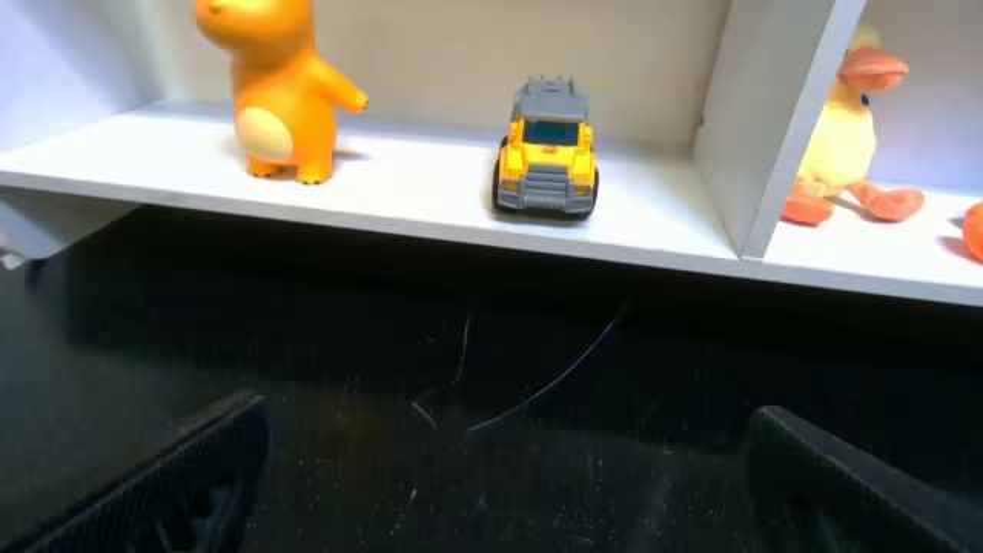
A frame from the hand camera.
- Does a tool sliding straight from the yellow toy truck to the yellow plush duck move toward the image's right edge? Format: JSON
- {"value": "yes"}
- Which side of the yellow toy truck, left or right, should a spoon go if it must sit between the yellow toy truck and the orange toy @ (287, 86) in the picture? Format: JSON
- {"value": "left"}
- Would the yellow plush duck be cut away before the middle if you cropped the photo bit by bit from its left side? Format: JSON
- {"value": "no"}
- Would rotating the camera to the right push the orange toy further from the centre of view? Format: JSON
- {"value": "yes"}
